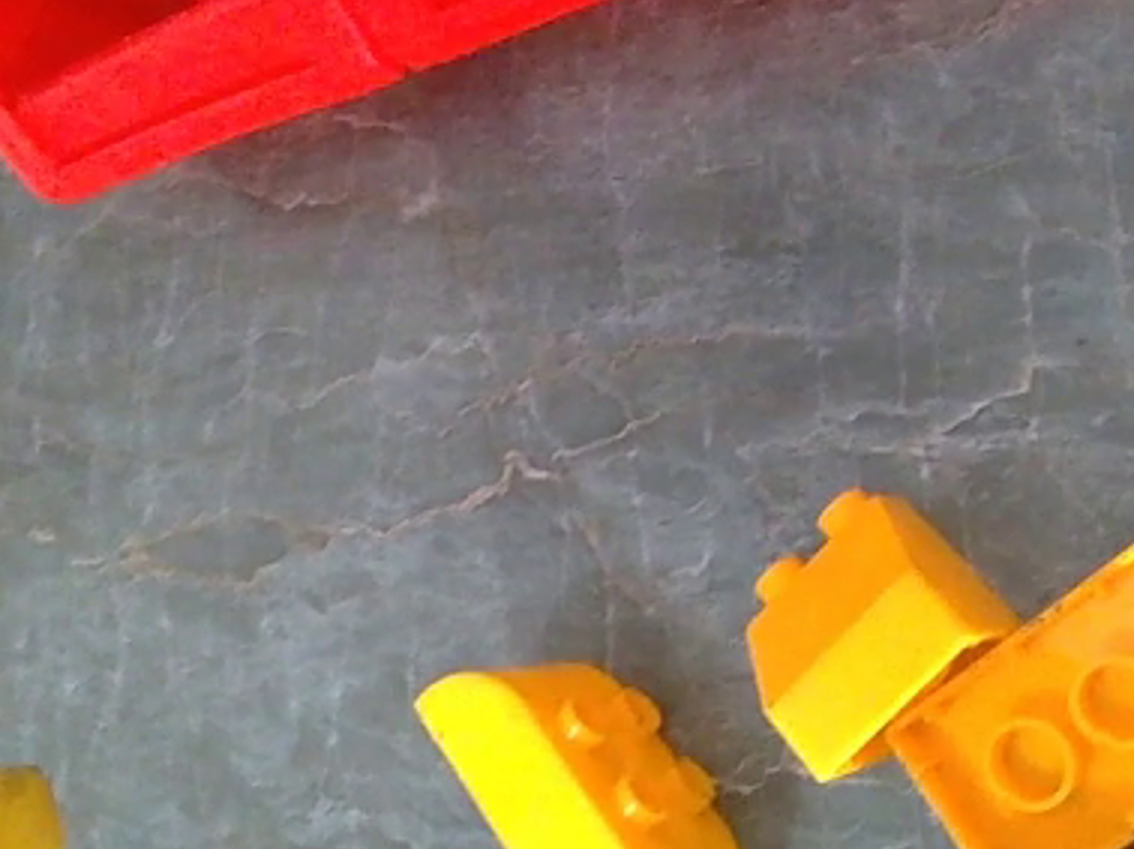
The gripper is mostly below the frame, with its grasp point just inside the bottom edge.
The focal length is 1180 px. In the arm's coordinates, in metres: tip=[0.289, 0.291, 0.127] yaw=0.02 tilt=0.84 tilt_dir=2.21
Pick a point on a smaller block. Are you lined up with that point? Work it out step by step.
Smaller block: pixel (865, 622)
Spot straight below the gripper: (1008, 730)
Gap right in the picture ≈ -0.013 m
Gap up in the picture ≈ 0.016 m
Picture right, in the arm's axes = (cos(yaw), sin(yaw)) = (cos(0.02), sin(0.02)) = (1.000, 0.020)
Picture up, in the arm's axes = (-sin(yaw), cos(yaw)) = (-0.020, 1.000)
Move = gap right * picture right + gap up * picture up = -0.013 * (1.000, 0.020) + 0.016 * (-0.020, 1.000) = (-0.013, 0.016) m
New position = tip + move = (0.289, 0.291) + (-0.013, 0.016) = (0.276, 0.307) m
Distance to move = sqrt((-0.013)^2 + 0.016^2) = 0.021 m
Lined up (within 0.02 m)? 0.021 >= 0.02, so no
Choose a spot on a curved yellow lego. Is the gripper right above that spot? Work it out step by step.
Curved yellow lego: pixel (613, 829)
Spot straight below the gripper: (1008, 730)
Gap right in the picture ≈ -0.056 m
Gap up in the picture ≈ -0.016 m
Picture right, in the arm's axes = (cos(yaw), sin(yaw)) = (cos(0.02), sin(0.02)) = (1.000, 0.020)
Picture up, in the arm's axes = (-sin(yaw), cos(yaw)) = (-0.020, 1.000)
Move = gap right * picture right + gap up * picture up = -0.056 * (1.000, 0.020) + (-0.016) * (-0.020, 1.000) = (-0.056, -0.017) m
New position = tip + move = (0.289, 0.291) + (-0.056, -0.017) = (0.233, 0.274) m
Distance to move = sqrt((-0.056)^2 + (-0.017)^2) = 0.059 m
Lined up (within 0.02 m)? 0.059 >= 0.02, so no
